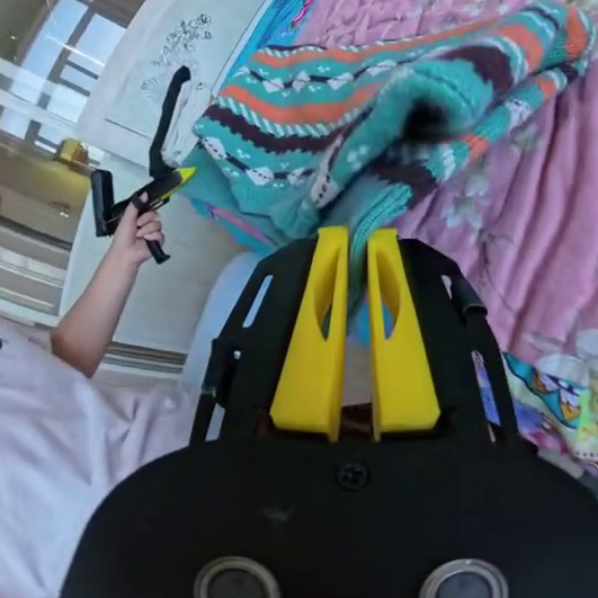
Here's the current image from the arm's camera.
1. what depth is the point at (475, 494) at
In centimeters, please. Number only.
4.4
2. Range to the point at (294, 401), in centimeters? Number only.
7.0
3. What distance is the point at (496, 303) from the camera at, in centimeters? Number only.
22.1
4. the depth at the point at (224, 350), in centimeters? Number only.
8.2
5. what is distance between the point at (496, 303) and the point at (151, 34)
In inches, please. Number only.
55.9
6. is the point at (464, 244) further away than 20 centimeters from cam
Yes
